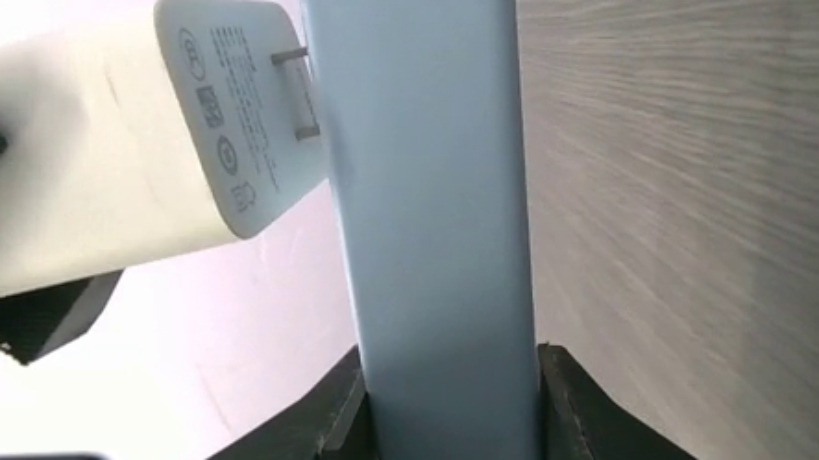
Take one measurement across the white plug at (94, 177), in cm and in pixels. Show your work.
Actual size: about 3.0 cm
Edge pixels: (59, 33), (116, 268)
Size in the image = sqrt((116 - 59)^2 + (268 - 33)^2) = 242 px
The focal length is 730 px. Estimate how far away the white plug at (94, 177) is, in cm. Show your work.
Depth = focal length * actual size / size in the image = 730 * 3.0 / 242 = 9.0 cm
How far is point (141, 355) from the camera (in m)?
0.527
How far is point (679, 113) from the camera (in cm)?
17.4
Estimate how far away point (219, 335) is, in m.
0.527
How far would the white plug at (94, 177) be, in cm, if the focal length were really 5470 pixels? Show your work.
Depth = focal length * actual size / size in the image = 5470 * 3.0 / 242 = 67.8 cm
